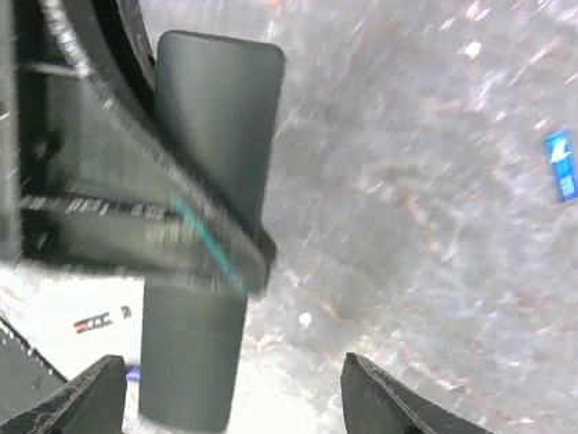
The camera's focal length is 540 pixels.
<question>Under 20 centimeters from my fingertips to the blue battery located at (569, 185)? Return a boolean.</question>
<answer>False</answer>
